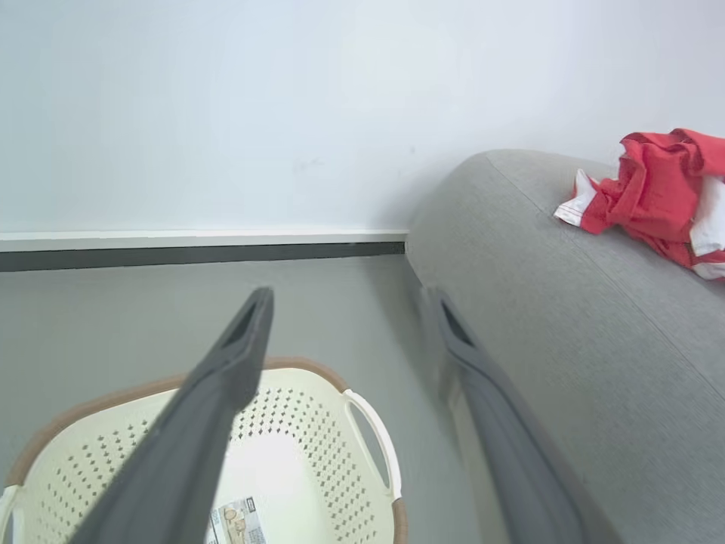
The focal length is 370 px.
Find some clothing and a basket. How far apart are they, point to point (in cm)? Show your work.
Clothing: at (686, 204), depth ~ 38.1 cm
Basket: at (311, 431), depth ~ 45.5 cm
Difference in the image plane ~ 48.9 cm
Depth difference = 45.5 - 38.1 = 7.4 cm
Straight-line distance = sqrt(difference in the image plane**2 + depth difference**2) = sqrt(48.9**2 + 7.4**2) = 49.5 cm
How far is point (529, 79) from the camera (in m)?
0.638
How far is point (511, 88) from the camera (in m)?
0.637
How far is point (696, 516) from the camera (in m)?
0.323
